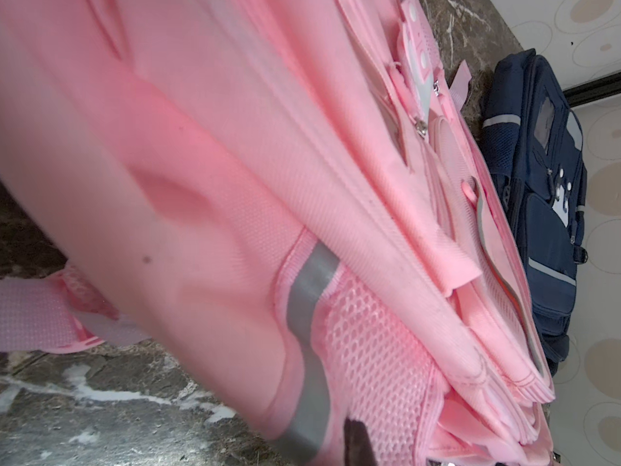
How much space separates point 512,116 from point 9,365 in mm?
541

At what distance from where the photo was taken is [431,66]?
27.5 cm

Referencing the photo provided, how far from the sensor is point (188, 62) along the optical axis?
0.293 feet

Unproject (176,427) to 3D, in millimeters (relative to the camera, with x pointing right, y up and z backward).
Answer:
(-83, -114, -208)

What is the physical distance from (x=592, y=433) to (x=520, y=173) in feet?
1.755

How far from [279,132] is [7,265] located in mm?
163

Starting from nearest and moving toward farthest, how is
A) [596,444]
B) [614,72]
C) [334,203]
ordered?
[334,203]
[596,444]
[614,72]

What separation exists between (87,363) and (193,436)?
7.8 centimetres

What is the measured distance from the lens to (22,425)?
16.9 cm

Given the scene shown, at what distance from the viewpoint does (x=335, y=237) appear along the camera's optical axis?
0.106m

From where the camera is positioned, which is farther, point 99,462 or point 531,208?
point 531,208

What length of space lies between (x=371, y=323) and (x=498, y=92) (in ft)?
1.549

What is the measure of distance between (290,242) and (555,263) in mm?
589

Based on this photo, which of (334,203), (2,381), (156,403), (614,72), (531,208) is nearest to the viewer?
(334,203)

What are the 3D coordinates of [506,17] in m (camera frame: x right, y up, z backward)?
(0.344, 0.351, -0.564)

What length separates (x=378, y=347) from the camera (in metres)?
0.109

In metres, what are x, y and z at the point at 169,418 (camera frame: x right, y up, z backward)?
(-0.086, -0.108, -0.206)

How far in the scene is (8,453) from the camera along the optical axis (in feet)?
0.542

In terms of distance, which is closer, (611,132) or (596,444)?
(596,444)

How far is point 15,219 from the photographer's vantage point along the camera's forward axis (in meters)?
0.175

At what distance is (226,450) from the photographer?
225mm

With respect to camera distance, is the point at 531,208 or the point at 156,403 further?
the point at 531,208

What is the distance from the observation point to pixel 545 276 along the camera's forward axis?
46.9 cm
